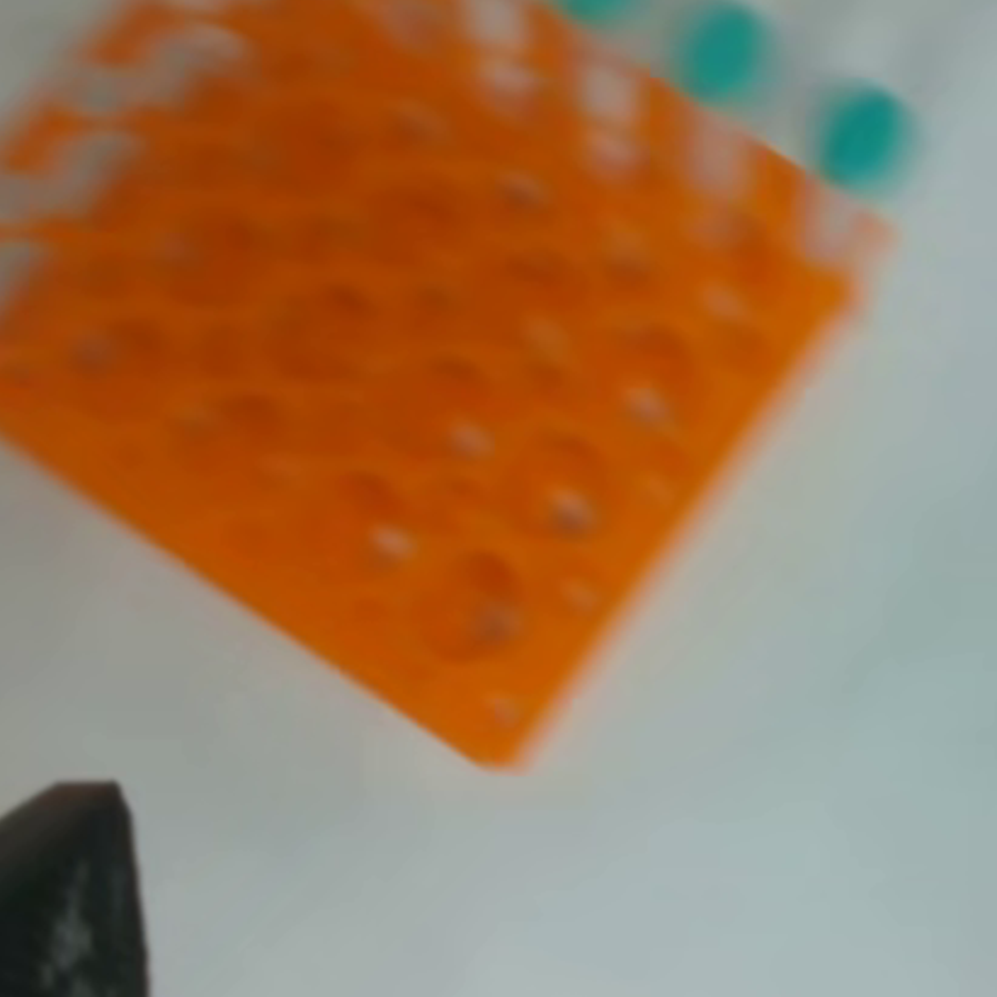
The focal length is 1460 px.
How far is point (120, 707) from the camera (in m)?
0.403
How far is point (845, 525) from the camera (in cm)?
41.7
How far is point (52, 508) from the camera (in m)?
0.410
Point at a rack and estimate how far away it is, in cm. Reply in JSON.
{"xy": [360, 384], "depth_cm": 36.3}
